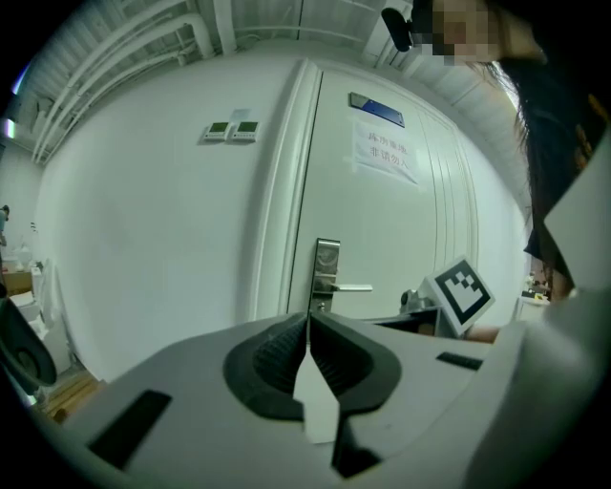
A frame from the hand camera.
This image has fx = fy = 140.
* **estimated depth of the paper notice at [385, 152]:** 17.8 inches.
* **the point at [276, 249] depth value:** 15.0 inches.
* **the point at [293, 121] distance from viewpoint:** 15.6 inches.
